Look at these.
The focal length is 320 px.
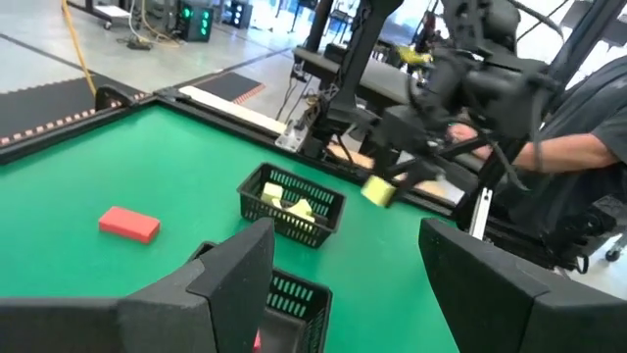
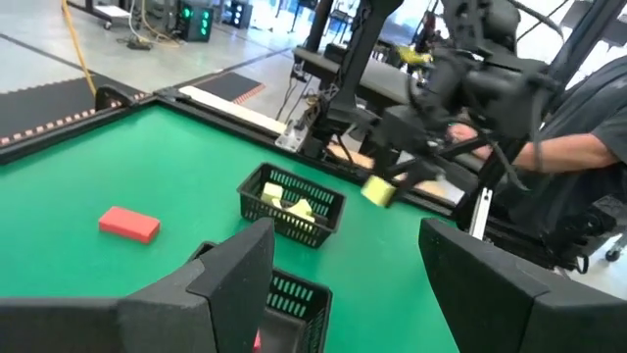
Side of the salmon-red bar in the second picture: left.
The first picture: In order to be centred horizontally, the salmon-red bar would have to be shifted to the right.
